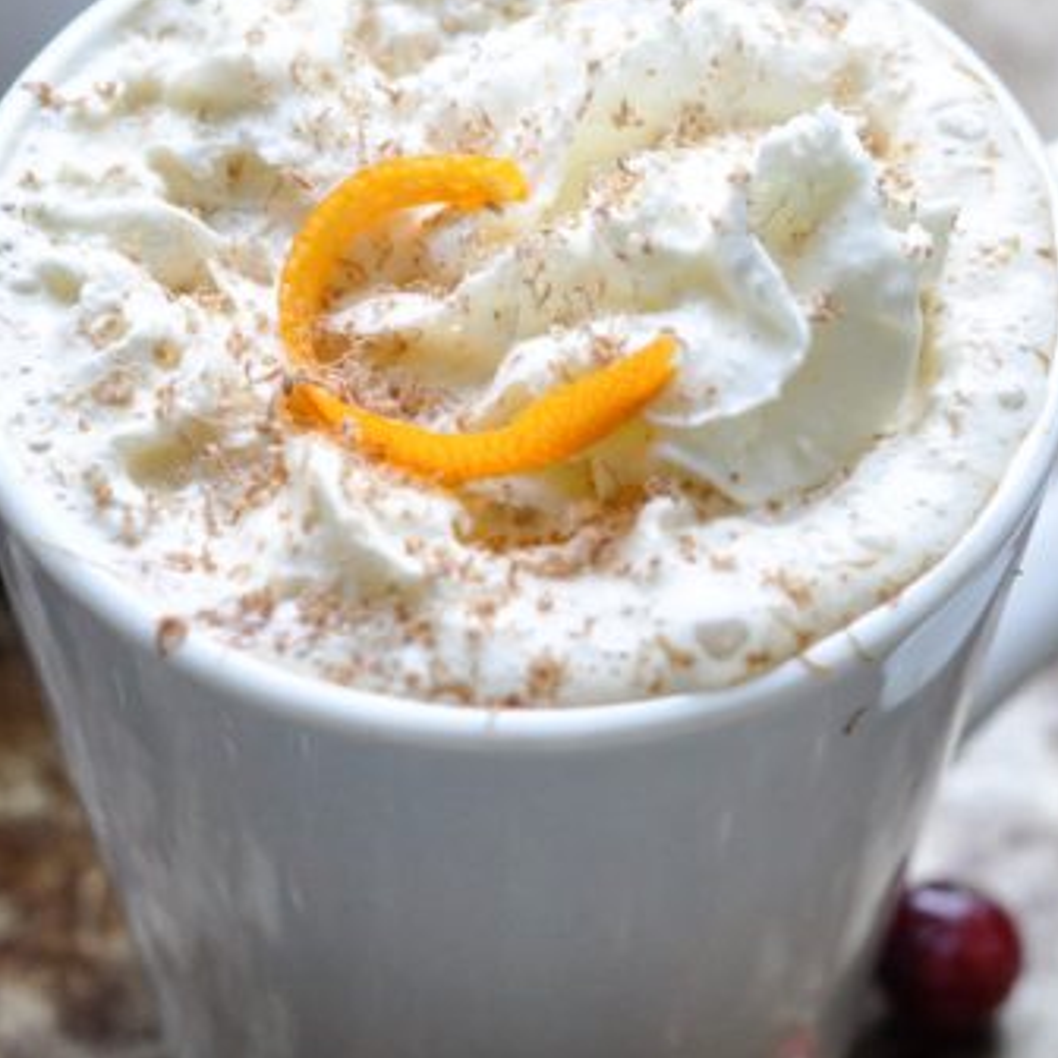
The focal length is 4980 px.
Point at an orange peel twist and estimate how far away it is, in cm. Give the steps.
Location: (404, 439)
Edge pixels: (303, 225), (587, 451)
Size in pixels = sqrt((587 - 303)**2 + (451 - 225)**2) = 363 px
Physical size ~ 2.6 cm
Distance = focal length * physical size / size in pixels = 4980 * 2.6 / 363 = 35.7 cm
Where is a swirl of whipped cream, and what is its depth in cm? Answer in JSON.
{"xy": [458, 322], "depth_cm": 37.0}
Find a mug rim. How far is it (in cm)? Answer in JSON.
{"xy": [398, 710], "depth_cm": 34.8}
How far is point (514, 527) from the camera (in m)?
0.361
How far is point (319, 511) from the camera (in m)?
0.352
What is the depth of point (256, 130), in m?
0.378
